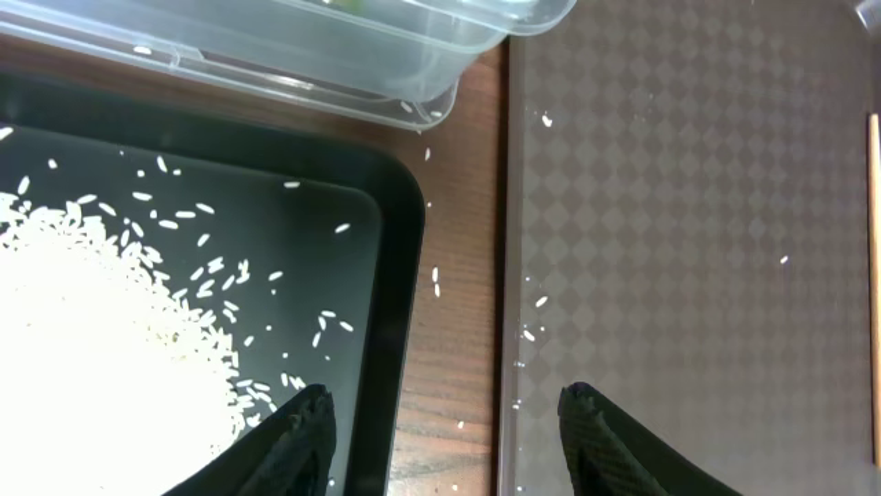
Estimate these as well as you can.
How far must the jaws travel forward to reach the level of the black tray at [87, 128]? [mm] Return JSON.
Answer: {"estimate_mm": 103}
Give me the in-plane correction for aiming the gripper at the black tray. [mm] Return JSON. Positive means right and up.
Answer: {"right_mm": -137, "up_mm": 39}
